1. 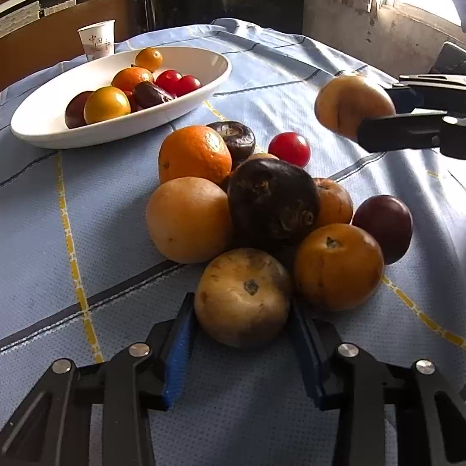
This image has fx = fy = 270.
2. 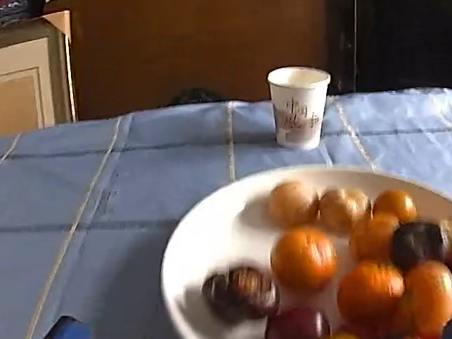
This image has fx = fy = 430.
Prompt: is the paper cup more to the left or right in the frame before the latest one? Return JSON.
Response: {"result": "left"}

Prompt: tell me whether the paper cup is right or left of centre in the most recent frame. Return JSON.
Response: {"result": "right"}

